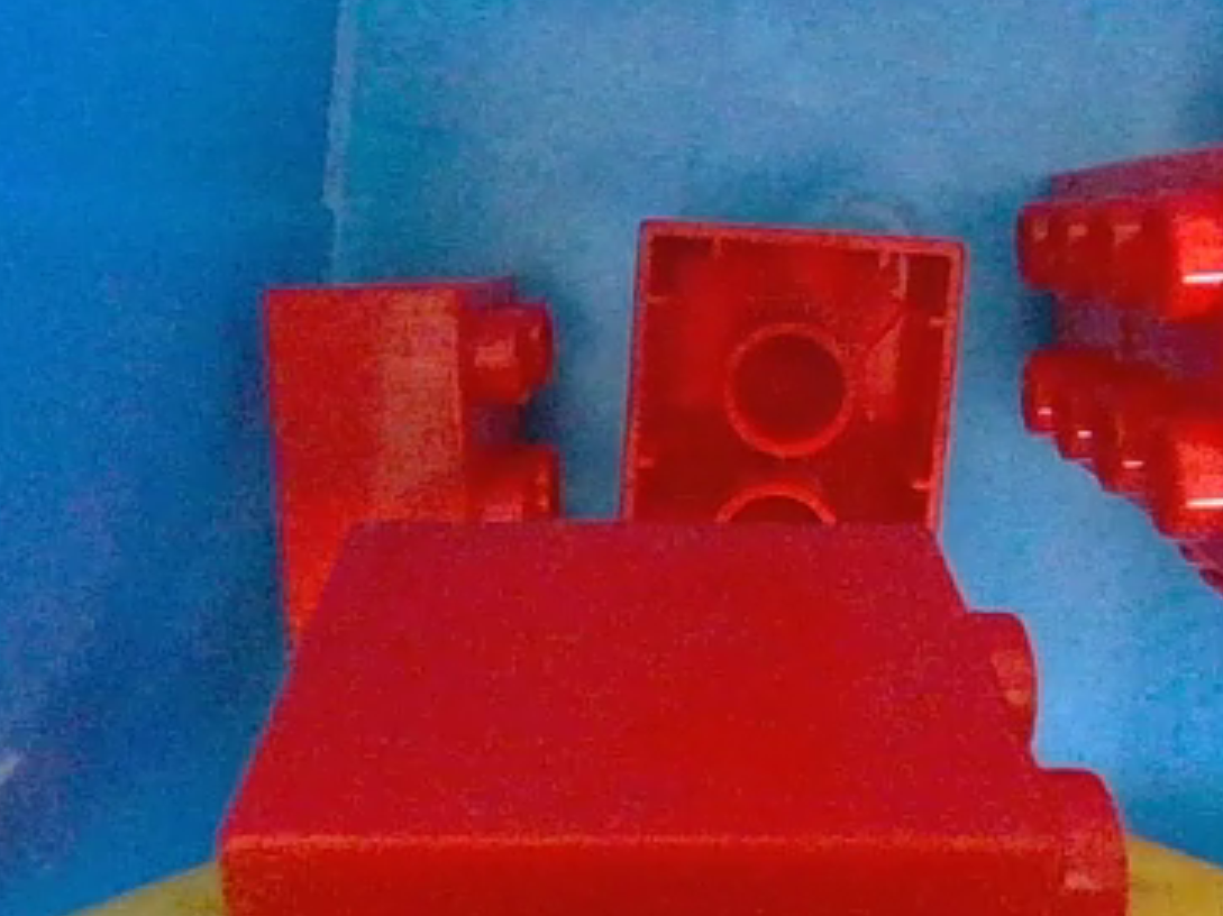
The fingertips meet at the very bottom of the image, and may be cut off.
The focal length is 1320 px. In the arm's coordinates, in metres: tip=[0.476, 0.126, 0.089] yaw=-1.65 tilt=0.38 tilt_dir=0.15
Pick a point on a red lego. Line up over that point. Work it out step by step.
Red lego: at (658, 860)
Going straight down, the gripper lands at: (666, 896)
Offset right in the image ≈ 0.003 m
Offset up in the image ≈ 0.018 m
Image right, in the arm's axes = (cos(yaw), sin(yaw)) = (cos(-1.65), sin(-1.65)) = (-0.079, -0.997)
Image up, in the arm's axes = (-sin(yaw), cos(yaw)) = (0.997, -0.079)
Move = offset right × image right + offset up × image up = 0.003 × (-0.079, -0.997) + 0.018 × (0.997, -0.079) = (0.018, -0.004) m
Target = tip + move = (0.476, 0.126) + (0.018, -0.004) = (0.494, 0.122) m
Length of the move = √(0.018² + (-0.004)²) = 0.018 m
Lined up to begin with (within 0.02 m)? 0.018 < 0.02, so yes
